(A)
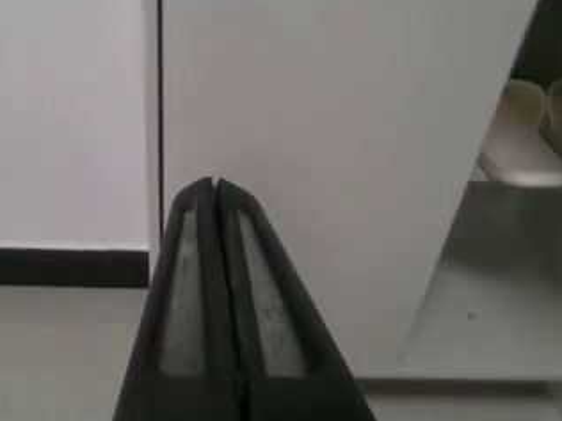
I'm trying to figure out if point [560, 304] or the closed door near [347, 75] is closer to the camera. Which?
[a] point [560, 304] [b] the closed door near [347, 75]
[b]

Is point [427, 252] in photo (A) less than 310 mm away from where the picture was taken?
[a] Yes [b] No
[b]

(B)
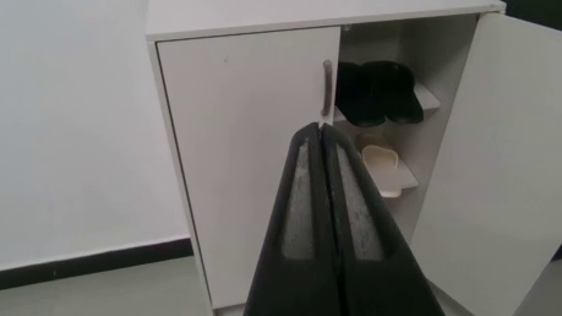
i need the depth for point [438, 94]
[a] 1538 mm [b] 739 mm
[b]

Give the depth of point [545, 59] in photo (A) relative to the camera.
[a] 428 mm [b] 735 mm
[b]

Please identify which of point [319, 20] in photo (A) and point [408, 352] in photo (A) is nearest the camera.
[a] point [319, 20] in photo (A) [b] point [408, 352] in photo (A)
[a]

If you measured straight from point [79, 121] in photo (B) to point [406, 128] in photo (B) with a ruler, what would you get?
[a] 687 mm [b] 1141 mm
[a]

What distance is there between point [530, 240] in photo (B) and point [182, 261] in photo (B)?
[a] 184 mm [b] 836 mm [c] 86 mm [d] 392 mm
[b]

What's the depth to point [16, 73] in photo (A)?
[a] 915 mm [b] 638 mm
[b]

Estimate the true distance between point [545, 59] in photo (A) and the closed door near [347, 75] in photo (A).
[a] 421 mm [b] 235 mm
[a]

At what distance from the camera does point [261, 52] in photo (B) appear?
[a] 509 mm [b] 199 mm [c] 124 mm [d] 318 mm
[a]

